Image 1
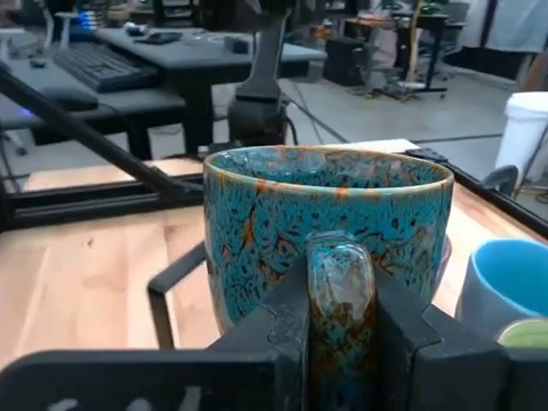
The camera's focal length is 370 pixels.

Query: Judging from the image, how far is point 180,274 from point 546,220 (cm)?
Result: 58 centimetres
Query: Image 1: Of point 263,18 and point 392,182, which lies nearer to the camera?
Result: point 392,182
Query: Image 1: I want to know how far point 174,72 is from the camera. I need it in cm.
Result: 80 centimetres
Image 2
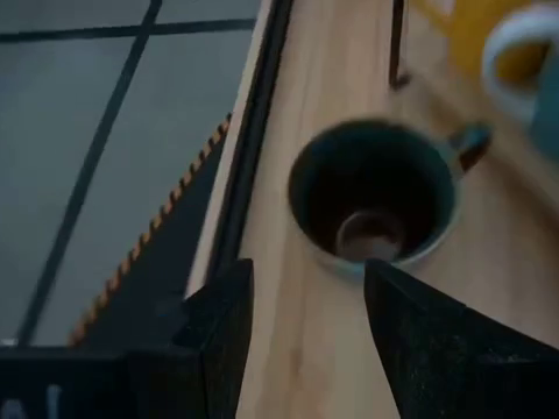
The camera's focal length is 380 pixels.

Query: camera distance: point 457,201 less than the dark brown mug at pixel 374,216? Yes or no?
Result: yes
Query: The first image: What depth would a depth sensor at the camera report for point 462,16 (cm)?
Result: 478 centimetres
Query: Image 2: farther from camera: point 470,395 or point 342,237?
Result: point 342,237
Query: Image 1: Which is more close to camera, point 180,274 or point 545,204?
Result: point 180,274
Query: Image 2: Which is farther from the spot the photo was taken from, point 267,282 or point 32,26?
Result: point 32,26
